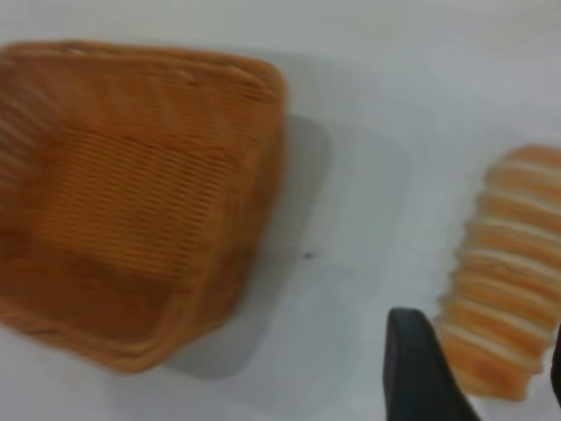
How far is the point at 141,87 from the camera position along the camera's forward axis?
0.433 meters

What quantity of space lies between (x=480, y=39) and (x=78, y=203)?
1.190ft

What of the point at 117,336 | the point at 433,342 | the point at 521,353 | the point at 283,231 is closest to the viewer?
the point at 433,342

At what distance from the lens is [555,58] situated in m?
0.380

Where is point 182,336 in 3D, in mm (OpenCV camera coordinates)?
(-55, 72, 315)

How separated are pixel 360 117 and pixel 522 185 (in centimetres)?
14.4

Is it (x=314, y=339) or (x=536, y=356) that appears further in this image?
(x=314, y=339)

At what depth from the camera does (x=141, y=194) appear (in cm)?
46.2

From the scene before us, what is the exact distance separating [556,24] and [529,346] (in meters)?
0.242

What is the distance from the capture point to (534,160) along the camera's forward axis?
326 millimetres

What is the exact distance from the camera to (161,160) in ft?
1.531

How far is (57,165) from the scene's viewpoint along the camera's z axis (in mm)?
506

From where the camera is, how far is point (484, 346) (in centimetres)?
28.9

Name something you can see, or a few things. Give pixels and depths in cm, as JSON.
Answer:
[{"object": "long bread", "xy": [503, 320], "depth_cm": 29.1}]

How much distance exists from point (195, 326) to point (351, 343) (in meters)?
0.105

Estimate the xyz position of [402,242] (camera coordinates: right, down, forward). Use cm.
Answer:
(8.7, 1.9, 36.9)

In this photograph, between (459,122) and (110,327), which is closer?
(110,327)

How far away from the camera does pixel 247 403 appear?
0.367 metres
